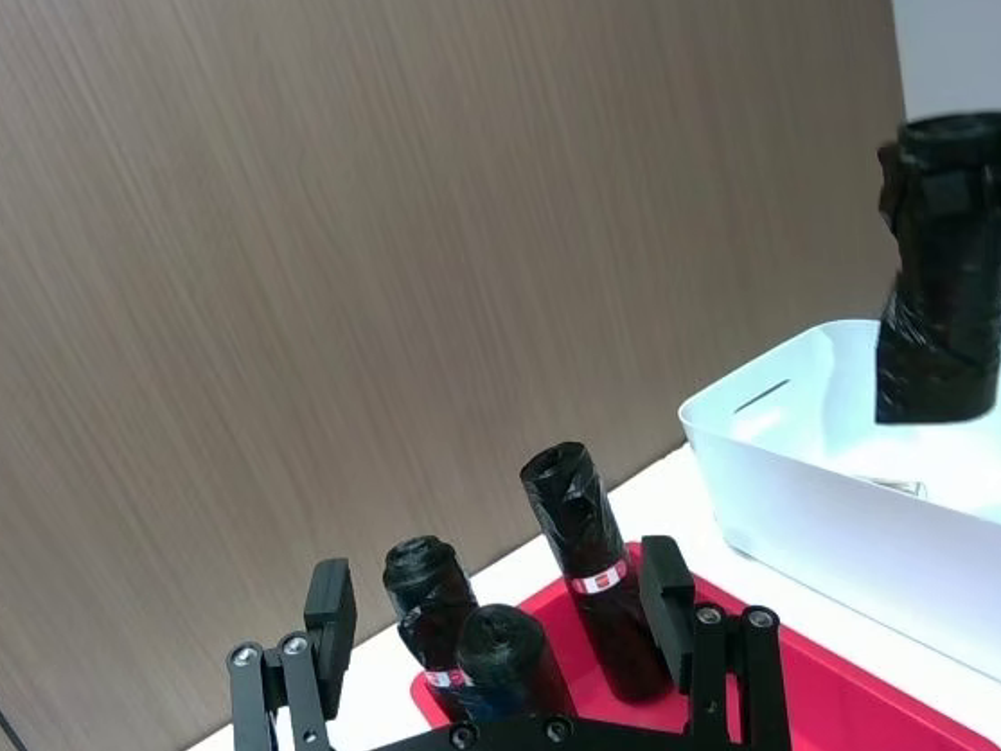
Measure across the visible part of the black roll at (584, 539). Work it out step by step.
Physical span ≈ 16.3 cm
Edges: (548, 448), (648, 698)
Span in the image = sqrt((648 - 548)^2 + (698 - 448)^2) = 269 px
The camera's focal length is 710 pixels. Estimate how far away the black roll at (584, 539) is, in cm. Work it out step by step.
Depth = focal length * physical span / span in the image = 710 * 16.3 / 269 = 43.0 cm
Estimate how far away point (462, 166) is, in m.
0.569
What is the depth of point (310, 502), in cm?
54.6
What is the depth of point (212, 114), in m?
0.483
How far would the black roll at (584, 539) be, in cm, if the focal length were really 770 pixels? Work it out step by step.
Depth = focal length * physical span / span in the image = 770 * 16.3 / 269 = 46.7 cm
